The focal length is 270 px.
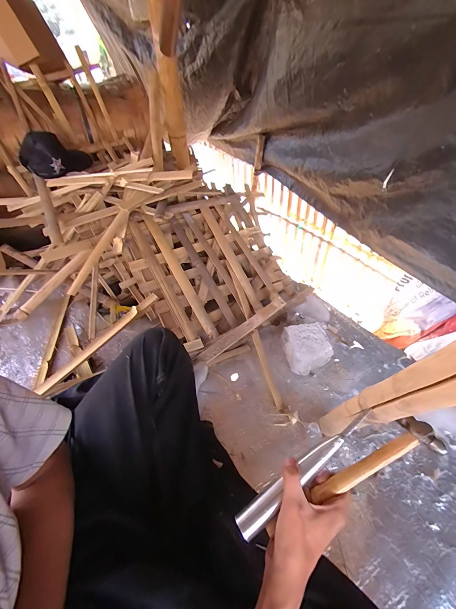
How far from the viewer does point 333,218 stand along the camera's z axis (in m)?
1.483

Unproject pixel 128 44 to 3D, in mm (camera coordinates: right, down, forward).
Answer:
(-624, -1628, 1672)

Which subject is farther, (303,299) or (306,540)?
(303,299)

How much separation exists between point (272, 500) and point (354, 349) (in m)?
0.586

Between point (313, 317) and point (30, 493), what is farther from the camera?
point (313, 317)

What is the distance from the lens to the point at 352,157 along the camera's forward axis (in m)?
1.216

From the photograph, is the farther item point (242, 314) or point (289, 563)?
point (242, 314)

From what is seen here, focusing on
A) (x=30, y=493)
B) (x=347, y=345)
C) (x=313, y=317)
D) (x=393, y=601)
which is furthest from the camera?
(x=313, y=317)

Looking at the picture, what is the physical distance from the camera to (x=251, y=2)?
1.233m

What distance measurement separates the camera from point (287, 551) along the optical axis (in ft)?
1.017

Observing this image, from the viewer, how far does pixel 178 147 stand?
1149 millimetres

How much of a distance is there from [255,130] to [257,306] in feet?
4.711

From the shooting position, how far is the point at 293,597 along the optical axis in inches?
11.44

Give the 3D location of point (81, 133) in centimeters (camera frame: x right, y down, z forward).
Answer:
(-61.7, -72.0, 112.3)

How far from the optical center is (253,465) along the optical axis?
59.4 centimetres

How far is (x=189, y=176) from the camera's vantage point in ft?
2.958

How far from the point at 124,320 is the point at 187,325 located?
18.1 centimetres

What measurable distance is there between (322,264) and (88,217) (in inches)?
61.60

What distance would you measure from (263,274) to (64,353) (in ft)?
2.231

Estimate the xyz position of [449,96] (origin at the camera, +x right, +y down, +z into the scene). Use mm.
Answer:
(721, -679, 870)

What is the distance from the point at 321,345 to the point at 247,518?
18.84 inches

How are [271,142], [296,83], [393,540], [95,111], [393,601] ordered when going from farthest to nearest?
[271,142]
[296,83]
[95,111]
[393,540]
[393,601]

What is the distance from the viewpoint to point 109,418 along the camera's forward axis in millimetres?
477
